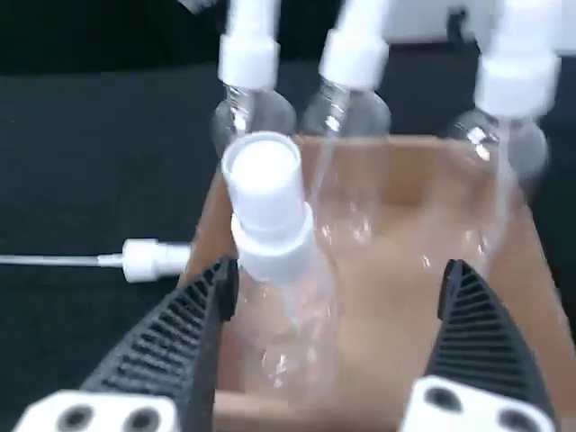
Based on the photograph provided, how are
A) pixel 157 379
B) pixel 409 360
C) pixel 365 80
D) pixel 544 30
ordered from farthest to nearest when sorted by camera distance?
pixel 409 360 > pixel 365 80 > pixel 544 30 > pixel 157 379

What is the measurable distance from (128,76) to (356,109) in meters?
0.30

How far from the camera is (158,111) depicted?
1.156 ft

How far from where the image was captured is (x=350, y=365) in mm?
200

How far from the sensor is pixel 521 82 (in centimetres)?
14.0

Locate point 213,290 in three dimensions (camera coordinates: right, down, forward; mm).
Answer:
(-19, 21, 110)

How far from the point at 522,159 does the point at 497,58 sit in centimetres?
4.2

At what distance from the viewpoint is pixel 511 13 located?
13.1cm

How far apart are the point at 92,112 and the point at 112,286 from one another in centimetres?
19.1

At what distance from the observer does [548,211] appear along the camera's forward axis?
24.7cm

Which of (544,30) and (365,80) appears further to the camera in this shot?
(365,80)

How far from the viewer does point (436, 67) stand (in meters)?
0.35

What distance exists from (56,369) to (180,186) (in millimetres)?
134

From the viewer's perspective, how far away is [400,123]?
0.31 metres

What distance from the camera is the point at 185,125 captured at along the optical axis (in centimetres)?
33.5

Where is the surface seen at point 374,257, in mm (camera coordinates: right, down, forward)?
(53, 27, 236)

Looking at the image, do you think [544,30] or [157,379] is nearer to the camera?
[157,379]

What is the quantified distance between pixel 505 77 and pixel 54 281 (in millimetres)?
258

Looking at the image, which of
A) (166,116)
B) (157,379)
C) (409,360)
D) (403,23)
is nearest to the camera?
(157,379)

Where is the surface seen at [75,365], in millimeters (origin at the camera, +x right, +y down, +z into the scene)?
(-109, 81, 216)

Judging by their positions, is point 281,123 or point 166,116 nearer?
point 281,123

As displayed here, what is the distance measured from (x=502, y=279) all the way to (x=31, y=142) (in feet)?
1.18

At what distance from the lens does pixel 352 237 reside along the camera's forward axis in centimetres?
24.4
